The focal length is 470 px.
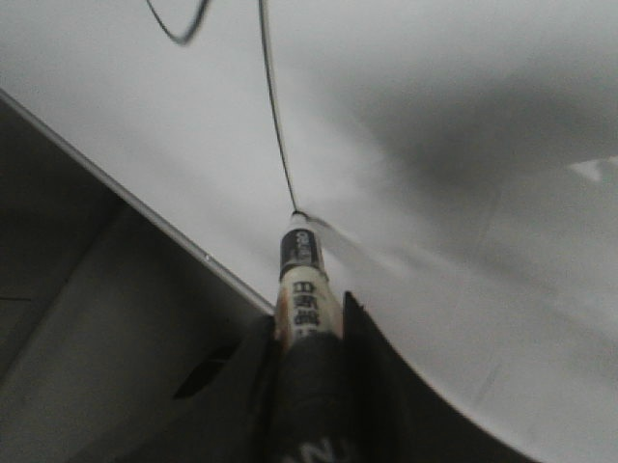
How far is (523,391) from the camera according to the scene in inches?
7.50

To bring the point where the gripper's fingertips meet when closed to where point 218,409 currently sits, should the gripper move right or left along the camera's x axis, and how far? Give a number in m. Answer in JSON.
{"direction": "left", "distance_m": 0.017}

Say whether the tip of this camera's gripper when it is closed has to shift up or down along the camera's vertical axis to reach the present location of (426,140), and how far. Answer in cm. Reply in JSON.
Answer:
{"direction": "up", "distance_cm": 5.5}

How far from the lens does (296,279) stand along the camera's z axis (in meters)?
0.130

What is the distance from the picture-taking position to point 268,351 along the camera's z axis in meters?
0.092

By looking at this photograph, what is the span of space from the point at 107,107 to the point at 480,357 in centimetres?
24.7

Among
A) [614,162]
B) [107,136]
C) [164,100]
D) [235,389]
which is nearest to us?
[235,389]

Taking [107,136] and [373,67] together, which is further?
[107,136]

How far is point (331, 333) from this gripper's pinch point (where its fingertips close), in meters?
0.019

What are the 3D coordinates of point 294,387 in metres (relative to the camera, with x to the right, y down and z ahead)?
(-0.002, 0.028, 0.080)

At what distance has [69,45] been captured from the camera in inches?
10.49

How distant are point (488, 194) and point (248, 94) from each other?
0.097 metres

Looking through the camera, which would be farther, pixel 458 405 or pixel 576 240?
pixel 458 405

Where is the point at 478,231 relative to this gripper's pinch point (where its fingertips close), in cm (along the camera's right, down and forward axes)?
(5.0, -2.9, 3.1)

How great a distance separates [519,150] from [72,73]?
0.269 metres

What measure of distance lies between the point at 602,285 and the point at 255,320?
0.306 feet

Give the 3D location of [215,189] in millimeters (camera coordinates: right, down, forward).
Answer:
(-50, -17, 265)

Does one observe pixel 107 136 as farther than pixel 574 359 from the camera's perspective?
Yes

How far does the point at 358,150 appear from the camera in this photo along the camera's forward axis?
0.161 meters

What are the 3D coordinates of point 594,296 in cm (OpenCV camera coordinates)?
(8.0, 2.1, 13.3)

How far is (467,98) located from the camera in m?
0.120

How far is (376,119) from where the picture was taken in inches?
5.75

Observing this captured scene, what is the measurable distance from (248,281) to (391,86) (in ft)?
0.717

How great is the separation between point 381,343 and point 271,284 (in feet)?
0.695

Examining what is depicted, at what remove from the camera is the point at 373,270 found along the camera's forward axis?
208 mm

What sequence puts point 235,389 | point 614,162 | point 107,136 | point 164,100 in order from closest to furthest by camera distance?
point 235,389
point 614,162
point 164,100
point 107,136

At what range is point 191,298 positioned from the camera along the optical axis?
1.098 meters
